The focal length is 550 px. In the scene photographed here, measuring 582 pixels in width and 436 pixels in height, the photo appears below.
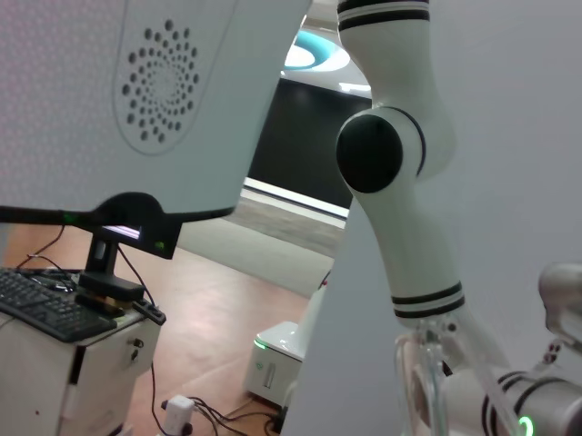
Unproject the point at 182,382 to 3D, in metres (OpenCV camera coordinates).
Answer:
(-0.406, 0.574, 1.959)

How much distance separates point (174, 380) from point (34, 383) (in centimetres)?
95.1

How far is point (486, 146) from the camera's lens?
2.208 ft

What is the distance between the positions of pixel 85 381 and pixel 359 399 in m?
0.57

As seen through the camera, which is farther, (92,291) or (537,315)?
(92,291)

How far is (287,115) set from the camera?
4.90 m

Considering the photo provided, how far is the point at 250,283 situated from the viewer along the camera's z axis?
10.519 ft

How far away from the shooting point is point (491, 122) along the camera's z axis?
2.199ft

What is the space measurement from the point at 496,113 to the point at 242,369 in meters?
1.73

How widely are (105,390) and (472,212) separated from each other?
0.87 m

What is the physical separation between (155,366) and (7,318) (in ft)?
3.37

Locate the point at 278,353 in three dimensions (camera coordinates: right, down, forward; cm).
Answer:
(-6.4, 46.1, 191.0)

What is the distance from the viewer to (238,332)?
250.7 cm

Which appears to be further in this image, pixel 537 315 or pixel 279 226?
pixel 279 226

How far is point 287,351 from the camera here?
189.7cm

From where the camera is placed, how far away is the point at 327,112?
477.6 centimetres

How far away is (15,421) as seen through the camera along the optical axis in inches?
42.09

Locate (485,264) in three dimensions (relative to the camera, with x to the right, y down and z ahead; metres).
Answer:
(0.230, 0.054, 0.677)

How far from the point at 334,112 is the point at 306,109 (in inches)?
9.86

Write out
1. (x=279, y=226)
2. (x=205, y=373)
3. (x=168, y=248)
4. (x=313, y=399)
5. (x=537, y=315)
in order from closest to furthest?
(x=537, y=315), (x=313, y=399), (x=168, y=248), (x=205, y=373), (x=279, y=226)

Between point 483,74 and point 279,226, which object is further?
point 279,226

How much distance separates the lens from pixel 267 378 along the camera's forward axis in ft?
6.34

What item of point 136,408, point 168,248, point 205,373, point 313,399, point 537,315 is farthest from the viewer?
point 205,373
